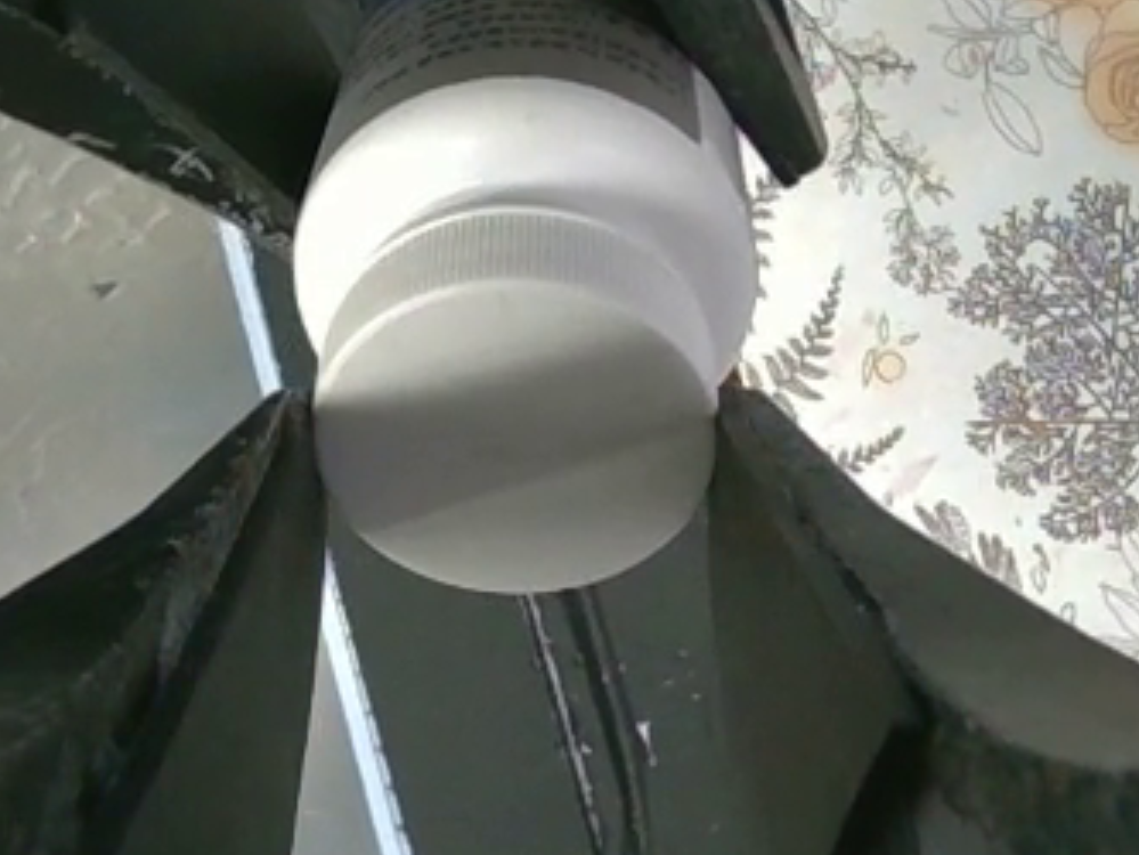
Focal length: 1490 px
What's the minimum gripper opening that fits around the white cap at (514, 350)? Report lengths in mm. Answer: I'd say 37 mm.
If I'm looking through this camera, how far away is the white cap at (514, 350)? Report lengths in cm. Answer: I'd estimate 13.6 cm.
